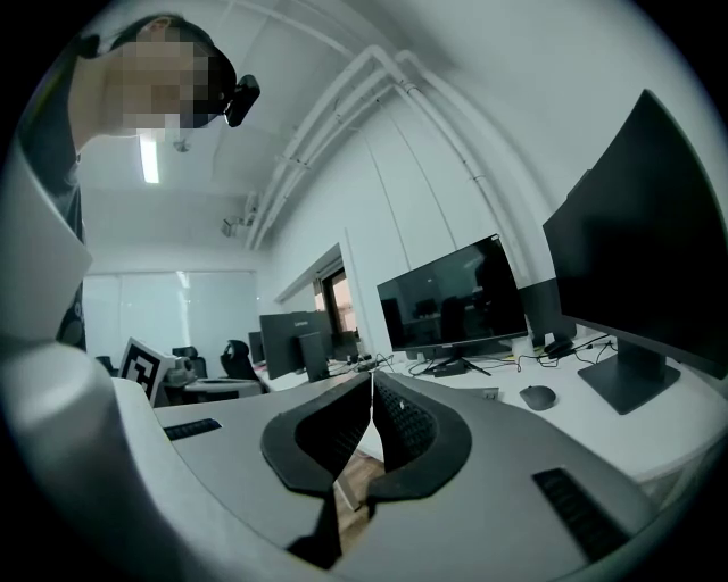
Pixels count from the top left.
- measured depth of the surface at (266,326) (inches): 30.7
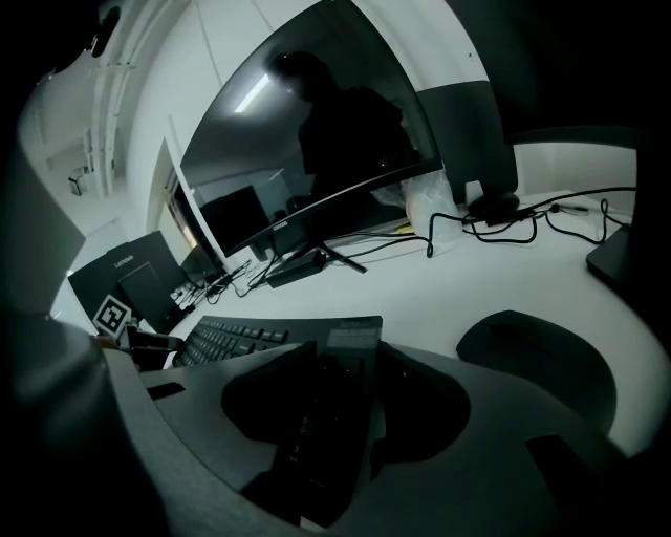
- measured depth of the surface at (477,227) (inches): 8.1
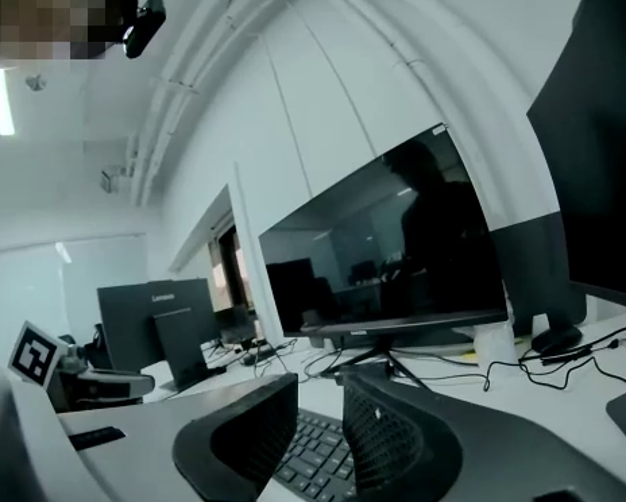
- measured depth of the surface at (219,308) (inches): 76.1
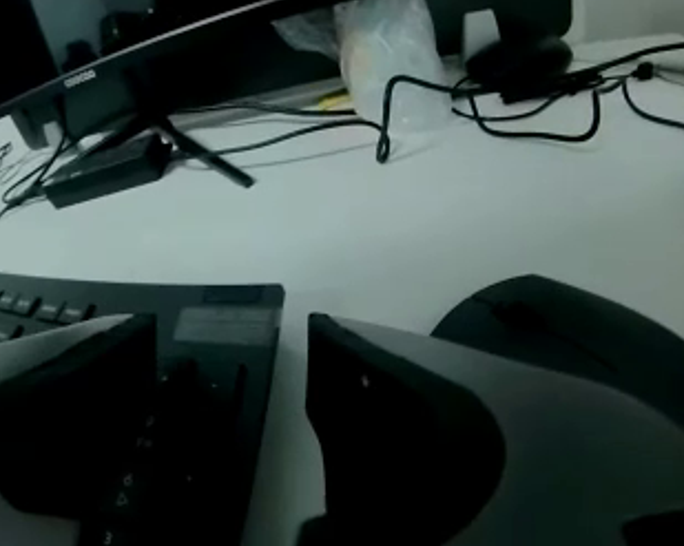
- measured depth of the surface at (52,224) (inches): 9.3
